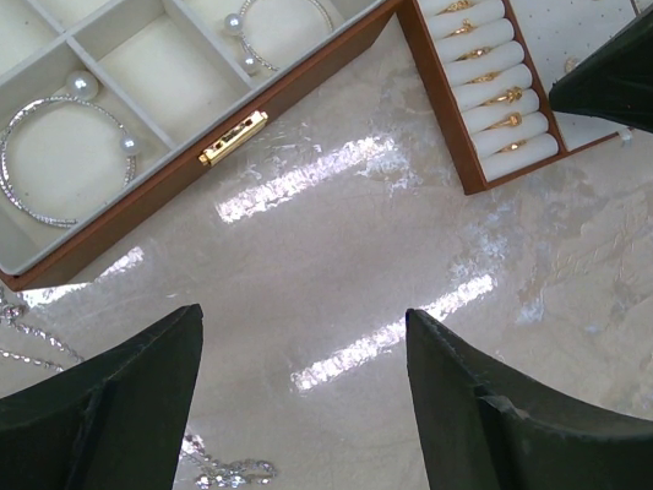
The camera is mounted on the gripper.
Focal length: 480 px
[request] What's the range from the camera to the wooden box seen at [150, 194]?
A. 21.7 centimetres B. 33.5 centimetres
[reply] A
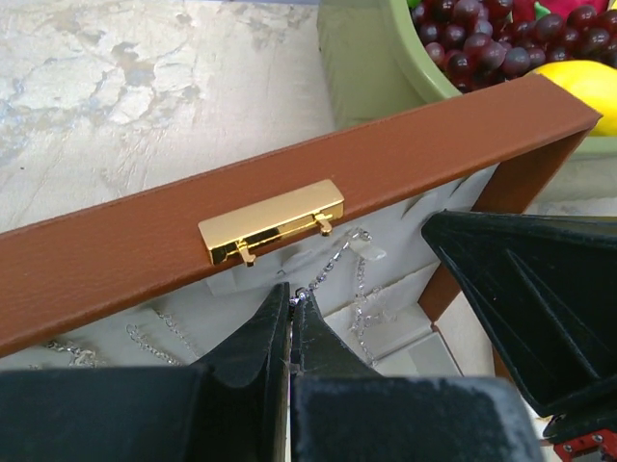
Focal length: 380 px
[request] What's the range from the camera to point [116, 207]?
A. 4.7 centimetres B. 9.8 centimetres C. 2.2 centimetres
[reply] B
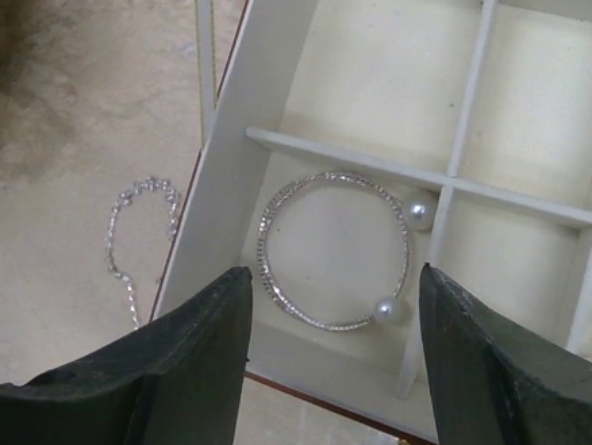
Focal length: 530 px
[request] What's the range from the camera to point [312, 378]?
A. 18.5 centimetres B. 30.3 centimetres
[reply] A
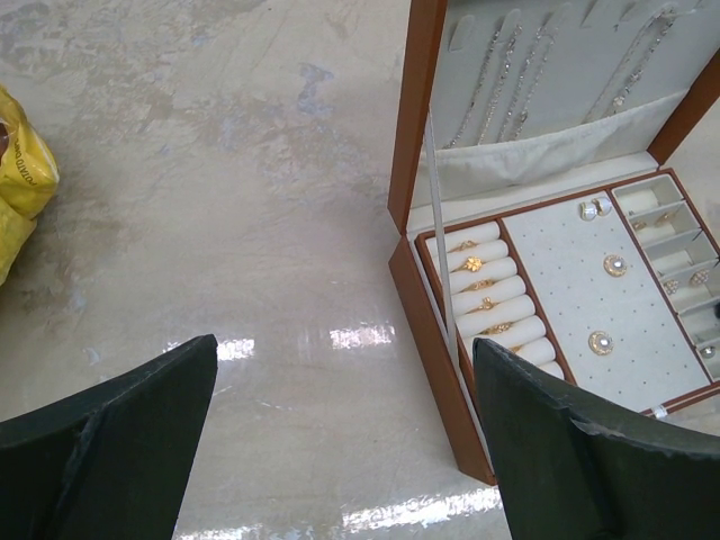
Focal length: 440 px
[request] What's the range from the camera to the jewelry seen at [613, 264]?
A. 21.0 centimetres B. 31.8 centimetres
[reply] B
